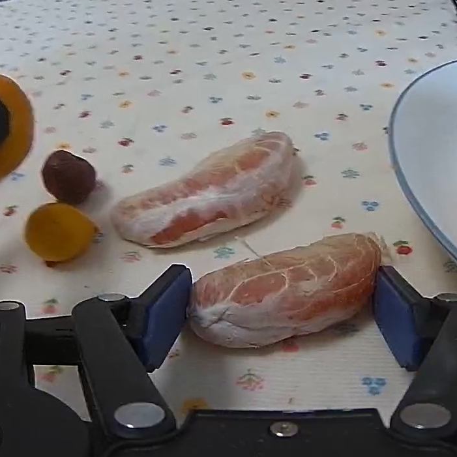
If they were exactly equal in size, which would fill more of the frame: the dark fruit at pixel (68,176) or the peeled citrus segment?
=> The peeled citrus segment.
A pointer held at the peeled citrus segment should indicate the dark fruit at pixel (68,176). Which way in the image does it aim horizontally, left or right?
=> Left.
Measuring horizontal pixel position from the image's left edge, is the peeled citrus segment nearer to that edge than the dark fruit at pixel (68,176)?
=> No.
